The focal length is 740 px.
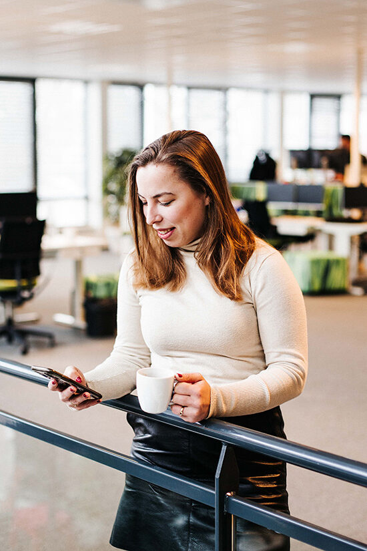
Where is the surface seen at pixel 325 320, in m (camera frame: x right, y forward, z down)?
(1.35, 7.05, 0.42)

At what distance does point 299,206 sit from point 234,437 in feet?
32.1

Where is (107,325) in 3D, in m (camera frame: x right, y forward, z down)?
(-0.65, 6.35, 0.43)

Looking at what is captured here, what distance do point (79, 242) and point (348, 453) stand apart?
3717 millimetres

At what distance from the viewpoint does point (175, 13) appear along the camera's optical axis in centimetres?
669

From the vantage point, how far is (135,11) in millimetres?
6594

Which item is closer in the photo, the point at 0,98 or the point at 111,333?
the point at 111,333

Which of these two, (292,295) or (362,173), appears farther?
(362,173)

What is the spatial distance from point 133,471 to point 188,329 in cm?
32

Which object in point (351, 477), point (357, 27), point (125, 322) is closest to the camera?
point (351, 477)

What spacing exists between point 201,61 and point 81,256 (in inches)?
194

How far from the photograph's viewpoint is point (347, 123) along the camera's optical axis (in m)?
16.0

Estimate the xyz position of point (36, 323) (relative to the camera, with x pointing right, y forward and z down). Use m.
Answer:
(-1.38, 6.95, 0.45)

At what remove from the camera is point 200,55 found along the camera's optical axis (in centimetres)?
966

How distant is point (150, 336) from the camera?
162cm

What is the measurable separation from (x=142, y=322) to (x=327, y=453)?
0.65 m

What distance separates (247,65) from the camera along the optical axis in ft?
35.4

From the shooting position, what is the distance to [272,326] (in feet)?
4.93

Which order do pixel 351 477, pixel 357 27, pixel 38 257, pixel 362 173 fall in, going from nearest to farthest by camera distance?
pixel 351 477 < pixel 38 257 < pixel 357 27 < pixel 362 173

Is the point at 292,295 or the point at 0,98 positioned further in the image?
the point at 0,98

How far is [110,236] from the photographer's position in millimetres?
11953

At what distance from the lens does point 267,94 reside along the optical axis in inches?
591

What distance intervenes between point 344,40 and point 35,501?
273 inches
